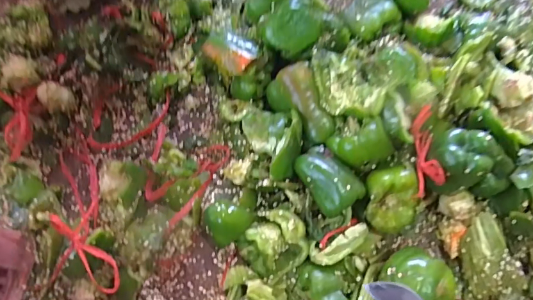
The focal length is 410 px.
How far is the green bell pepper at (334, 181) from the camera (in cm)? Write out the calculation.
Edges: (309, 149), (350, 206)
Actual size ≈ 8.5 cm
Apparent size = √((350 - 309)² + (206 - 149)²) = 70 px
Distance = focal length × actual size / apparent size = 410 × 8.5 / 70 = 49.8 cm
